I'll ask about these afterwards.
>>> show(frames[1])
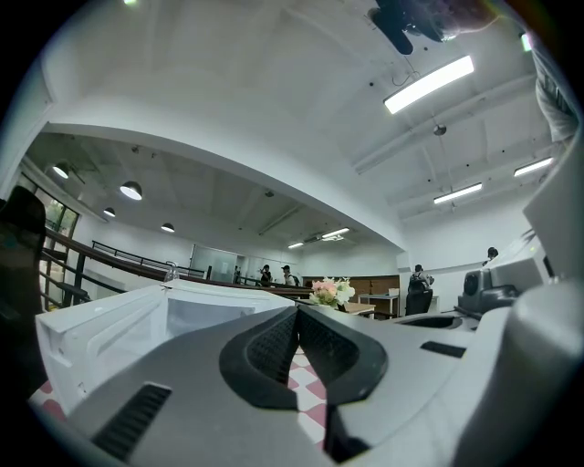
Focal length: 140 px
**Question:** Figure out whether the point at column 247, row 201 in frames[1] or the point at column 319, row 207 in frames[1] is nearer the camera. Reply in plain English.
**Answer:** I'd say the point at column 319, row 207 in frames[1].

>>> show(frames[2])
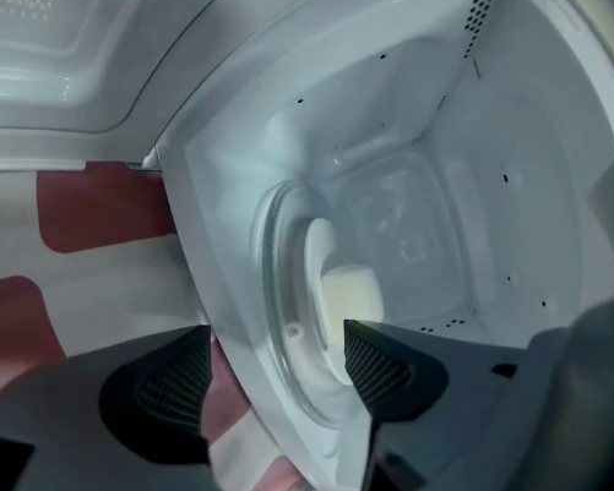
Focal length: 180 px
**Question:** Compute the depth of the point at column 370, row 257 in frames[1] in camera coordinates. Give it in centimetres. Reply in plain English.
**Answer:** Roughly 462 centimeters.

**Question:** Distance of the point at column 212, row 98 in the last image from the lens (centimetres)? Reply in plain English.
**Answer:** That's 6 centimeters.

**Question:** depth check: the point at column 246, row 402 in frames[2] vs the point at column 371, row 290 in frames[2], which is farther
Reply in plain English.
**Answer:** The farther one is the point at column 371, row 290 in frames[2].

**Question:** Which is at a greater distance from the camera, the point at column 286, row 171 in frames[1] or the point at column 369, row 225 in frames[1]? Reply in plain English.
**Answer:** I'd go with the point at column 369, row 225 in frames[1].

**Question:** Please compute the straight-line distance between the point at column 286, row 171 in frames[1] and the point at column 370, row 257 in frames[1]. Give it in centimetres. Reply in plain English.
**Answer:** I get 445 centimeters.

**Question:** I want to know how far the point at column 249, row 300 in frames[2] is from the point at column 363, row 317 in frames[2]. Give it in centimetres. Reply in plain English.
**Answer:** The distance is about 10 centimeters.

